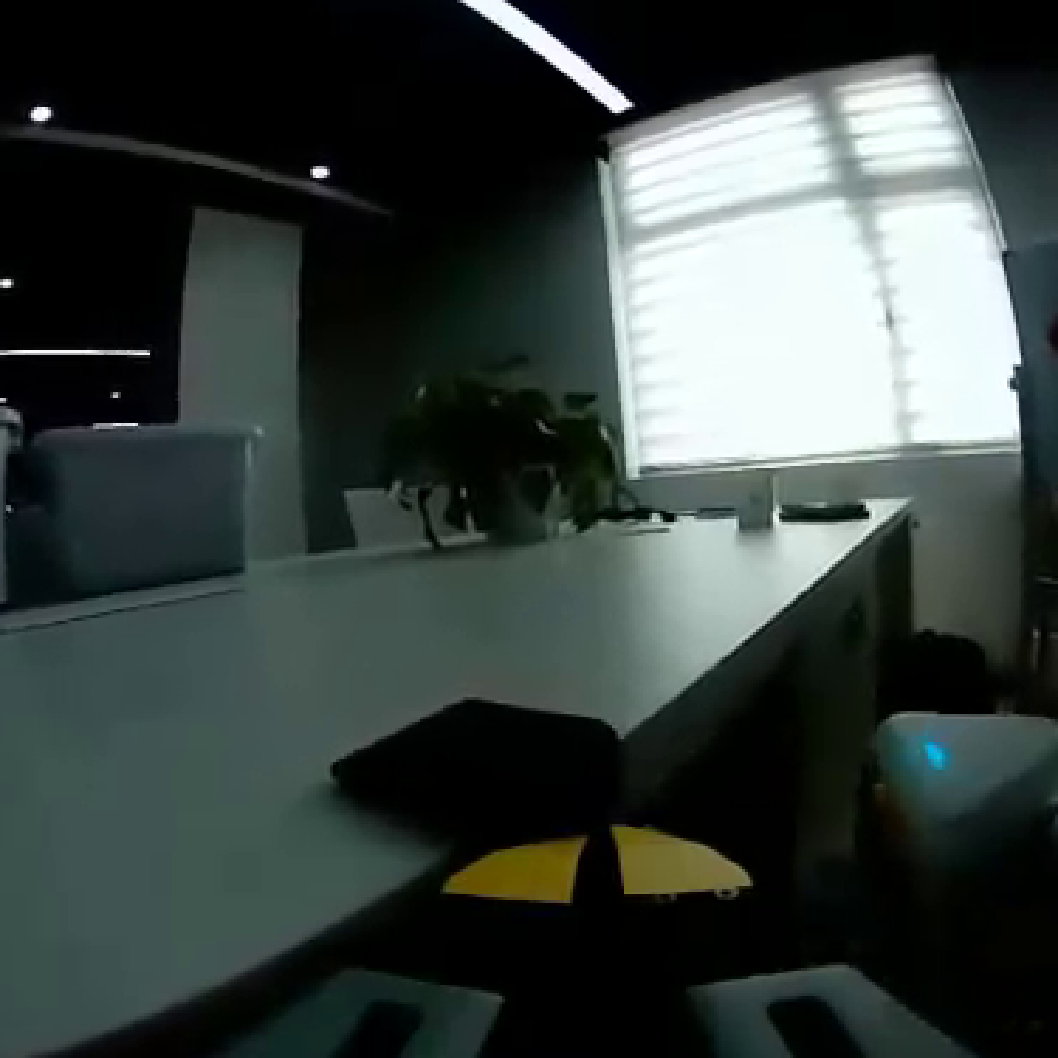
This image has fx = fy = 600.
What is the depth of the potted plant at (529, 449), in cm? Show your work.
Real span ≈ 38.6 cm
Edges: (389, 482), (606, 432)
Apparent span = √((606 - 389)² + (482 - 432)²) = 223 px
Depth = focal length · real span / apparent span = 600 · 38.6 / 223 = 103.9 cm
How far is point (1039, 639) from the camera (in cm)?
130.0
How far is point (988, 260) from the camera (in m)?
1.717
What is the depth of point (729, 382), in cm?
238.1
